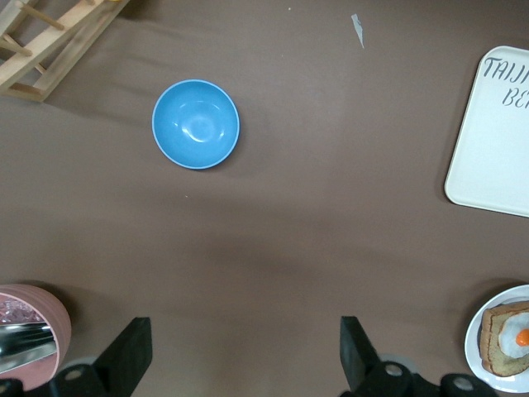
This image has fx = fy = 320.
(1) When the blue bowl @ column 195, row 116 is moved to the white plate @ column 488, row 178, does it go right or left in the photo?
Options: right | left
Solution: right
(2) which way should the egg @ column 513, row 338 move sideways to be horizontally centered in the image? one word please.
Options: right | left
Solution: left
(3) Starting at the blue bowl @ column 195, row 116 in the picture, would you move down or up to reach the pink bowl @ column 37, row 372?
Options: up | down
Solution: down
